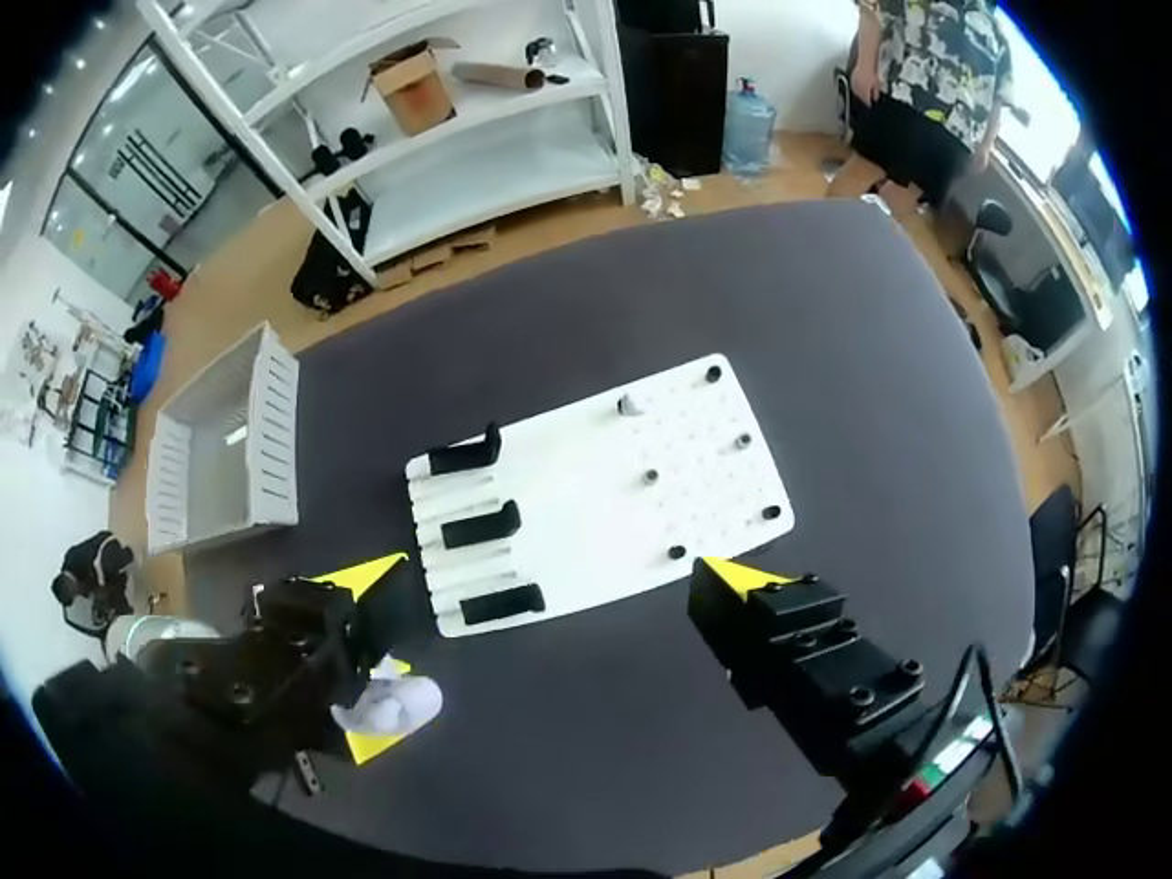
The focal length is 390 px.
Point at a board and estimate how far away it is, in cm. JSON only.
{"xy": [623, 478], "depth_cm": 29.5}
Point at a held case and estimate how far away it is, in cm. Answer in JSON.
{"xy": [398, 700], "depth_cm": 11.7}
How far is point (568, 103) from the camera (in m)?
1.281
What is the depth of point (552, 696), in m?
0.253
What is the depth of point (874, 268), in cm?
32.1
